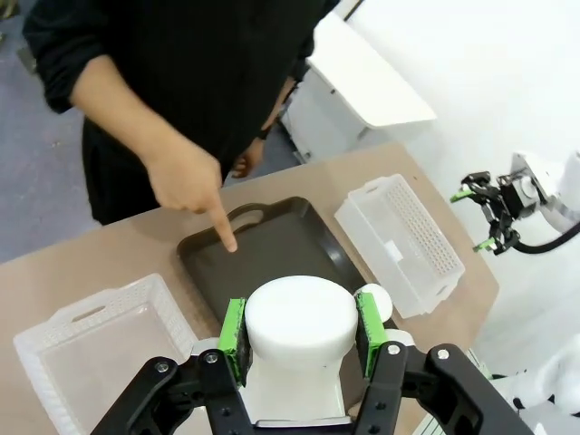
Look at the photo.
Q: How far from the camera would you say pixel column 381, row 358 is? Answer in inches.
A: 4.0
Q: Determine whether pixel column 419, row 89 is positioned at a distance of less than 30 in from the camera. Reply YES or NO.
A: NO
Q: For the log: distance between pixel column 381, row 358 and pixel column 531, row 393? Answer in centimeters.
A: 89.0
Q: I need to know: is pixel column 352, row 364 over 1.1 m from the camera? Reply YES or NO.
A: NO
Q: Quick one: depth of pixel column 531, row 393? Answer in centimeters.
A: 60.8
